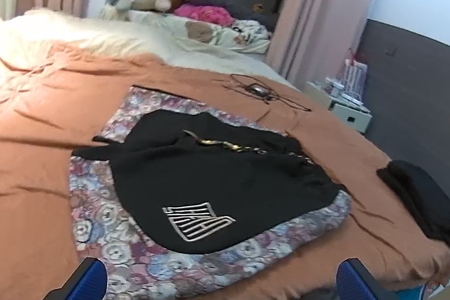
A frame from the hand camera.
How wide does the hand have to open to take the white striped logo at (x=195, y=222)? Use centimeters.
around 8.1 centimeters
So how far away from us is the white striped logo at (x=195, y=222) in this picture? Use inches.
around 14.5 inches
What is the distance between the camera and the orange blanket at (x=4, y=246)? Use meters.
around 0.256 meters
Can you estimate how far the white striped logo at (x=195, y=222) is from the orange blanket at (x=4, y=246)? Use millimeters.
around 252 millimeters
